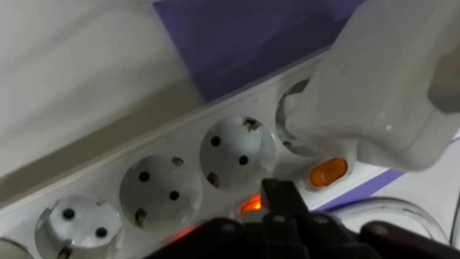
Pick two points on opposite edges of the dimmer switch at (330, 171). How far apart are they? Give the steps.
Real size ≈ 2.3 cm
Opposite edges: (308, 182), (348, 164)
Size in pixels = √((348 - 308)² + (182 - 164)²) = 44 px
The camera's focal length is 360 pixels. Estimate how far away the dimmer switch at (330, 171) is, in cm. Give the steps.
Distance from the camera = focal length · real size / size in pixels = 360 · 2.3 / 44 = 18.8 cm
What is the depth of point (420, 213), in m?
0.25
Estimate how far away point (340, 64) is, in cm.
15.5
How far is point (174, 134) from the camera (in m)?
0.17
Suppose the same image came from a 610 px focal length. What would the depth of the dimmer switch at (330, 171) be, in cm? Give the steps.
Distance from the camera = focal length · real size / size in pixels = 610 · 2.3 / 44 = 31.9 cm
